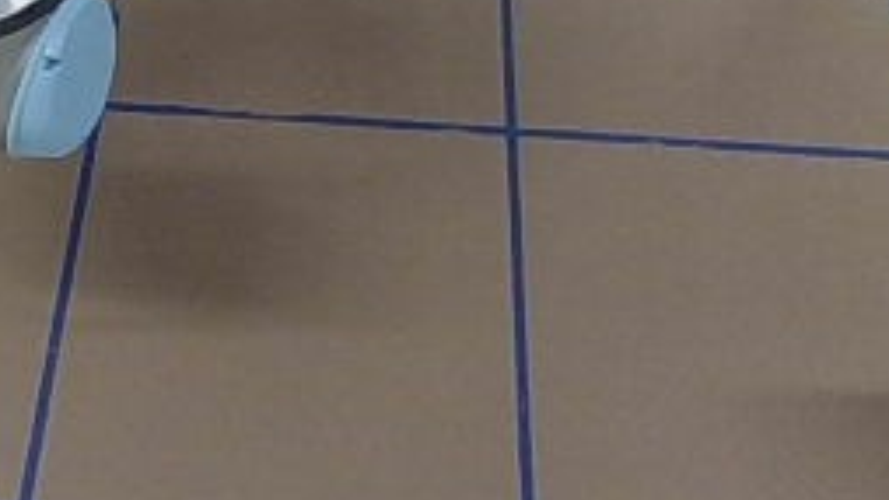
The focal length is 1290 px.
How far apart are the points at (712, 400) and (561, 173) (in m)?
0.249
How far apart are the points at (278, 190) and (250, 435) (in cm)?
23.9
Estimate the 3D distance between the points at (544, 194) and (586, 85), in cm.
14.3
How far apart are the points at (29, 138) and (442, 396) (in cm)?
43.2
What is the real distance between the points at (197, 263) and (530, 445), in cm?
32.3
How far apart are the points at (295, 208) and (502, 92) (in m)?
0.242
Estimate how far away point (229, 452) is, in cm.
104.7
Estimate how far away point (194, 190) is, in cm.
119.2
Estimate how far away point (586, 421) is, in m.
1.065
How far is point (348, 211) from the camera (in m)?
1.178
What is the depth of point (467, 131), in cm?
123.6
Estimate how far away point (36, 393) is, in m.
1.078
